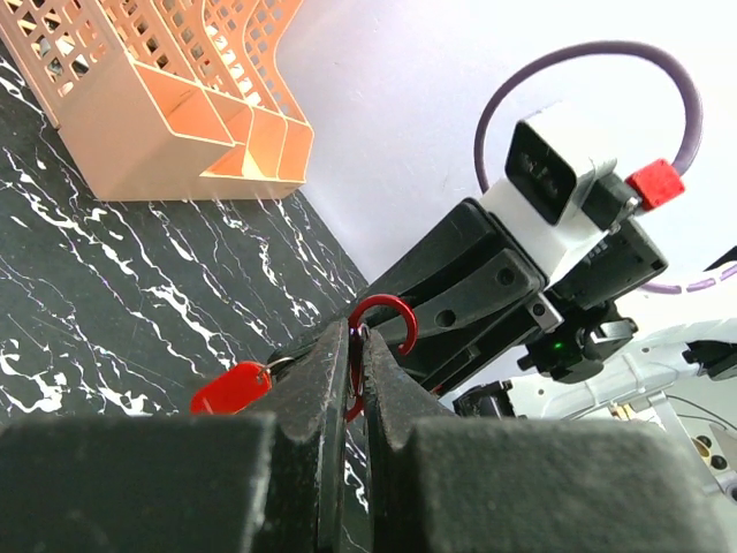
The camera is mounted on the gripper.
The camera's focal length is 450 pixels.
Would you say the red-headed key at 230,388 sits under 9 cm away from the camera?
no
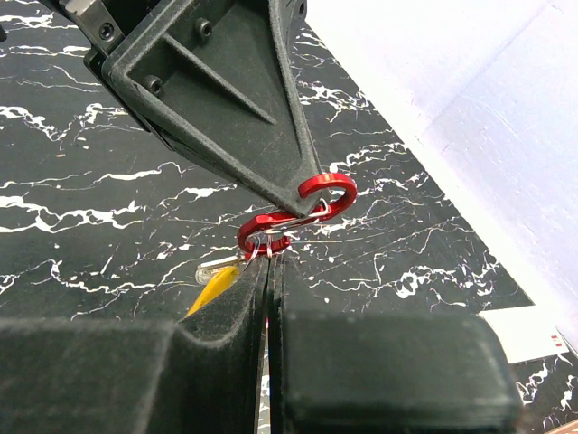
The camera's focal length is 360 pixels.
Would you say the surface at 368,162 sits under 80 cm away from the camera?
yes
